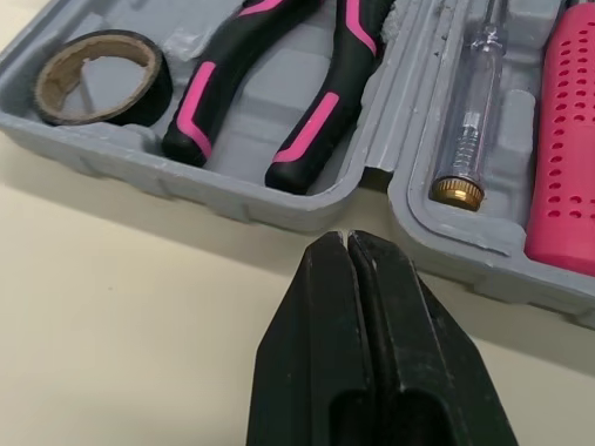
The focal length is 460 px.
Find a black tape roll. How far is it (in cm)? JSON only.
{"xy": [144, 106], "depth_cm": 14.3}
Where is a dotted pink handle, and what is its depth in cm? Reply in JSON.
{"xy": [575, 234], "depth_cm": 11.0}
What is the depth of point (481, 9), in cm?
14.9
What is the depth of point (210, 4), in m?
0.17
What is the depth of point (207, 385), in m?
0.12
